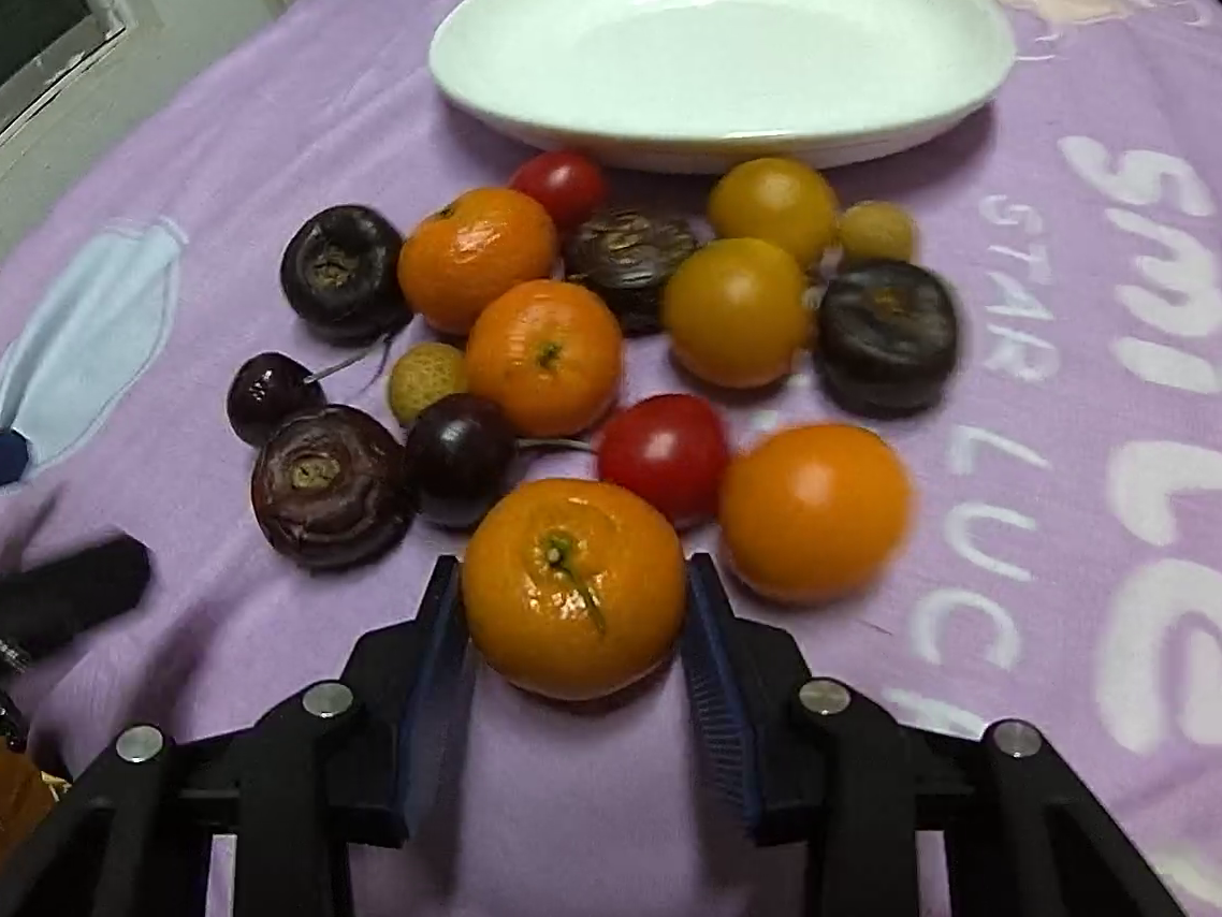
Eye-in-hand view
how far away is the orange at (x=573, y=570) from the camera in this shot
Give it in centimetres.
11 centimetres
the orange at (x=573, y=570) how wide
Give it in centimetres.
4 centimetres
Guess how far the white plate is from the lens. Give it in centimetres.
27 centimetres
